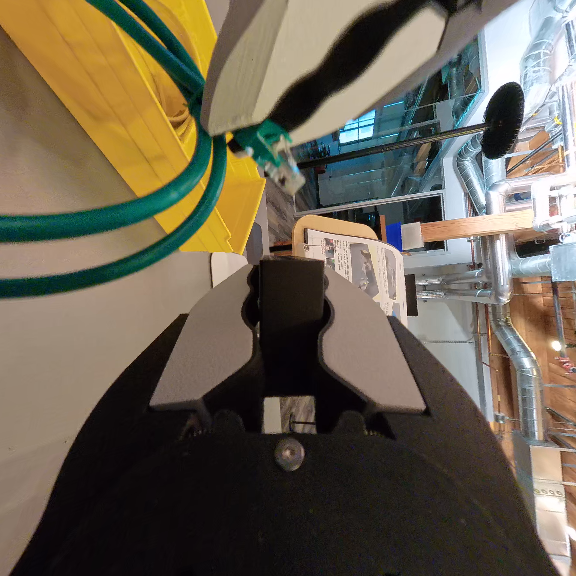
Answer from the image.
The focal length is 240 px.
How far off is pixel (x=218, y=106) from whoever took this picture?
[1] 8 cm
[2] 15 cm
1
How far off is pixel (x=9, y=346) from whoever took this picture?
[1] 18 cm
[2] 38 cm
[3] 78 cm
1
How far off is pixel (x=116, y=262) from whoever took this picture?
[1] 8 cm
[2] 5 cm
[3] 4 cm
1
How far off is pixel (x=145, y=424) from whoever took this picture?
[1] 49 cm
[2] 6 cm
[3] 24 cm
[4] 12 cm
2
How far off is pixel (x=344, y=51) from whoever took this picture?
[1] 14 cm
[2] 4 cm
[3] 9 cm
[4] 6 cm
3
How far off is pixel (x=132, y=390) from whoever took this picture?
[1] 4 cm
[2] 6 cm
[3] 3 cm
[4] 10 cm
2
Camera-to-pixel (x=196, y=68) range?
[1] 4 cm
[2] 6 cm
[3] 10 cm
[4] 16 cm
3
